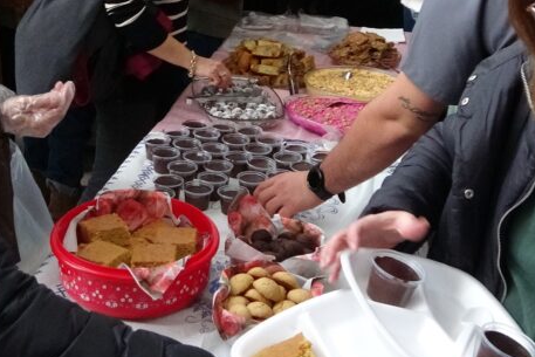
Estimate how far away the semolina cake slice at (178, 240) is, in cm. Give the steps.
Edges: (154, 240), (197, 240)
Actual size ≈ 7.7 cm
Size in pixels = 197 − 154 = 43 px
Focal length ≈ 840 px
Depth = focal length × actual size ÷ size in pixels = 840 × 7.7 ÷ 43 = 150.4 cm
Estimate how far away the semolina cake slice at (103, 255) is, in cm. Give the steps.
Edges: (78, 247), (128, 259)
Actual size ≈ 8.7 cm
Size in pixels = √((128 − 78)² + (259 − 247)²) = 51 px
Depth = focal length × actual size ÷ size in pixels = 840 × 8.7 ÷ 51 = 143.3 cm
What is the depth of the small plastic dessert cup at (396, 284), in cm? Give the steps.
Edges: (368, 274), (417, 287)
Actual size ≈ 7.7 cm
Size in pixels = √((417 − 368)² + (287 − 274)²) = 51 px
Depth = focal length × actual size ÷ size in pixels = 840 × 7.7 ÷ 51 = 126.8 cm
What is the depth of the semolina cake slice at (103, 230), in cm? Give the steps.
Edges: (76, 228), (130, 232)
Actual size ≈ 9.8 cm
Size in pixels = √((130 − 76)² + (232 − 228)²) = 54 px
Depth = focal length × actual size ÷ size in pixels = 840 × 9.8 ÷ 54 = 152.4 cm
